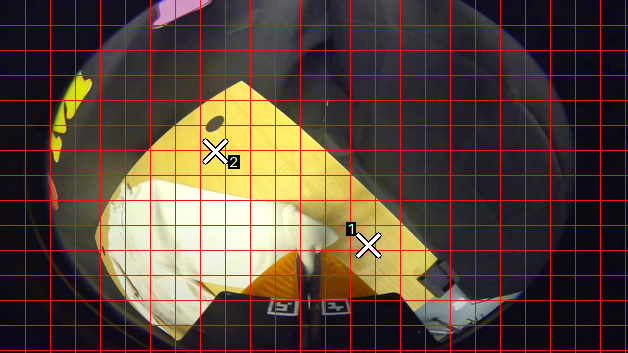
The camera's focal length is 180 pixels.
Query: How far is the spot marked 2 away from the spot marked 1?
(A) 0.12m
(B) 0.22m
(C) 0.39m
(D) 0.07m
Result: C
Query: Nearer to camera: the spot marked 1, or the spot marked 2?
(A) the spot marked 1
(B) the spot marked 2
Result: A
